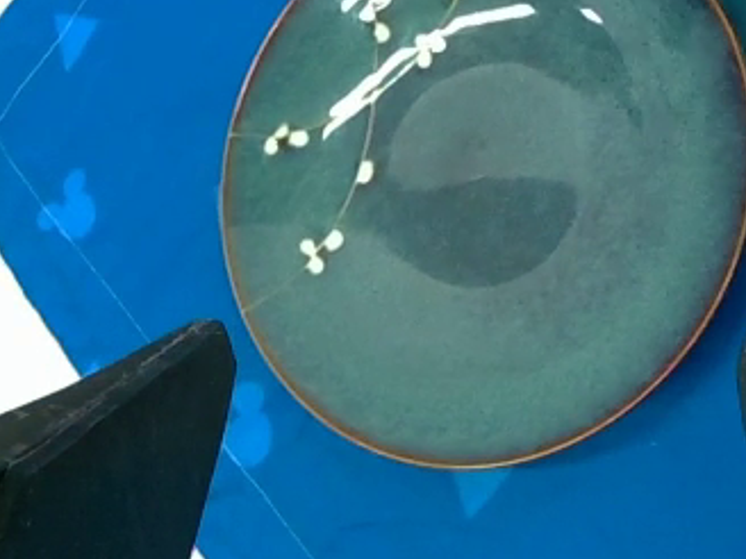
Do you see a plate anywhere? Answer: Yes
